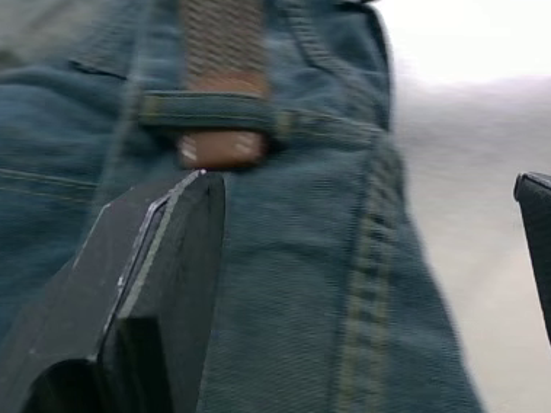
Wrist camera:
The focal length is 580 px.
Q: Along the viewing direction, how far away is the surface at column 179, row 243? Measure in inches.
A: 2.7 inches
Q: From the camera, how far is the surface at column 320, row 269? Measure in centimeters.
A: 19.8 centimeters
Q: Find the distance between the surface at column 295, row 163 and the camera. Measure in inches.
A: 9.1 inches
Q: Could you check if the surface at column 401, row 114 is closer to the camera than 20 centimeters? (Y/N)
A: N
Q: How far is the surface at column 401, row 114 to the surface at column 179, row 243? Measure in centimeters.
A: 24.3 centimeters
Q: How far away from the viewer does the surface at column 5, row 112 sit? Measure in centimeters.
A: 25.6 centimeters
